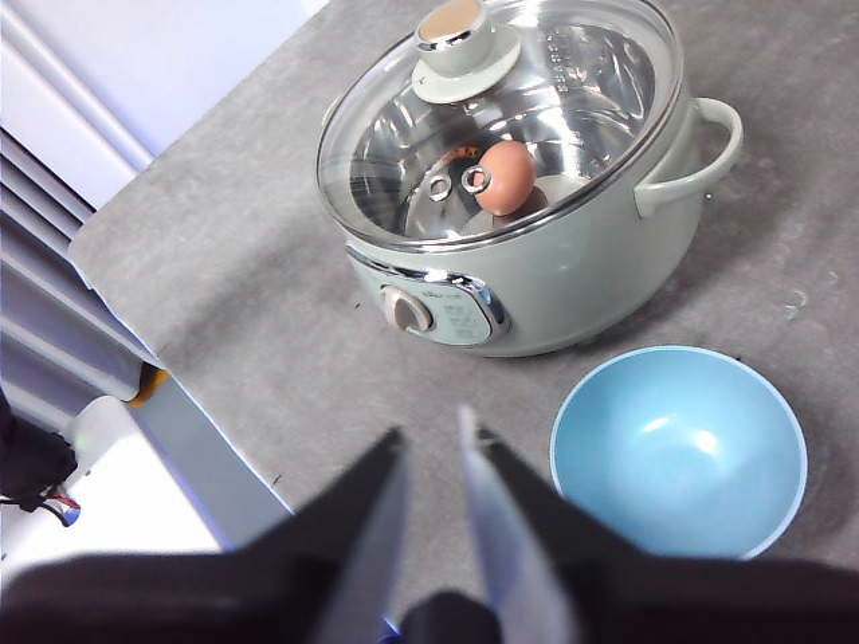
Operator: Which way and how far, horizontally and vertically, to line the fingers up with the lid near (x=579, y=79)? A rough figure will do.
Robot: right by 101 millimeters; up by 76 millimeters
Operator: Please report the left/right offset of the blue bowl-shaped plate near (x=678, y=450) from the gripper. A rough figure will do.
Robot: right by 136 millimeters
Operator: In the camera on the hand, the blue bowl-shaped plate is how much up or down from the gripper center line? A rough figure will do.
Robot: down by 122 millimeters
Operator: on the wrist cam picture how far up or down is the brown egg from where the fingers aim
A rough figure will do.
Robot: up by 14 millimeters
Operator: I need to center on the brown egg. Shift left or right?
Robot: right
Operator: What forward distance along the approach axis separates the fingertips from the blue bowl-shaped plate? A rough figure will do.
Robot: 181 millimeters
